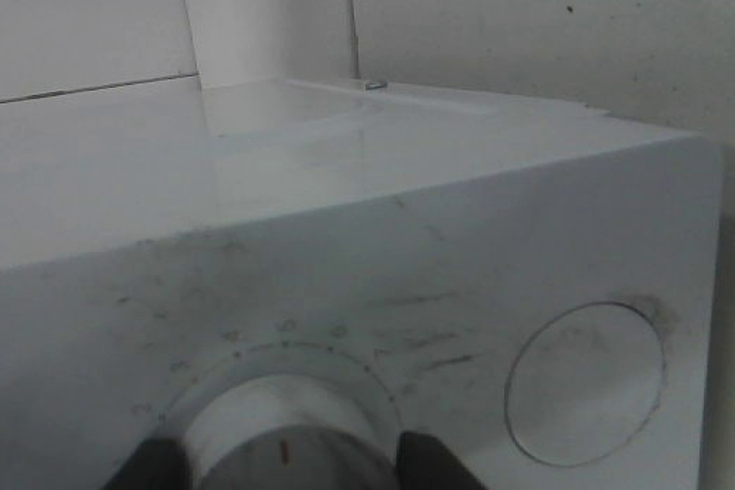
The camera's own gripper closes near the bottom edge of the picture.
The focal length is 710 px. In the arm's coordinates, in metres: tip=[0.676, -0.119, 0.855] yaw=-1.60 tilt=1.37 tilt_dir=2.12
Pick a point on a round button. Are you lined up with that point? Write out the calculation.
Round button: at (582, 384)
Spot straight below the gripper: (282, 488)
Gap right in the picture ≈ -0.010 m, after correcting for the viewing angle (in raw pixels, the point is right of the landing spot)
Gap up in the picture ≈ -0.006 m, after correcting for the viewing angle (in raw pixels, the point is above the landing spot)
Picture right, in the arm's axes = (cos(yaw), sin(yaw)) = (cos(-1.60), sin(-1.60)) = (-0.029, -1.000)
Picture up, in the arm's axes = (-sin(yaw), cos(yaw)) = (1.000, -0.029)
Move = gap right · picture right + gap up · picture up = -0.010 · (-0.029, -1.000) + (-0.006) · (1.000, -0.029) = (-0.006, 0.010) m
Goal = tip + move = (0.676, -0.119) + (-0.006, 0.010) = (0.670, -0.109) m
Length of the move = √((-0.006)² + 0.010²) = 0.012 m
Lined up (within 0.02 m)? 0.012 < 0.02, so yes
